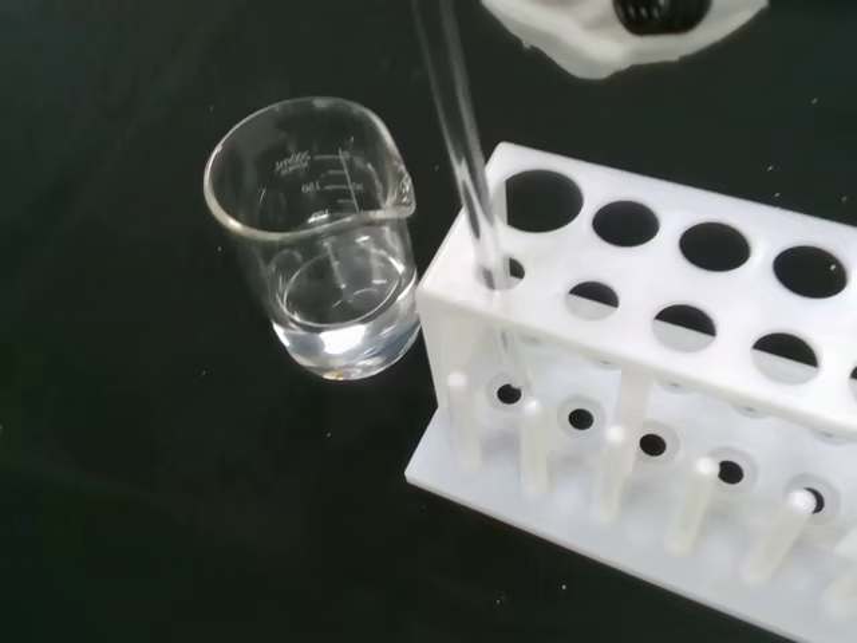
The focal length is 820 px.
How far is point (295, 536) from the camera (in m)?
0.32
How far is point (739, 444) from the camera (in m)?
0.32
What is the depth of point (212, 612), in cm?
30.4
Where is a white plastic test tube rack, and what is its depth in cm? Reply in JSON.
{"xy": [676, 454], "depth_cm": 31.5}
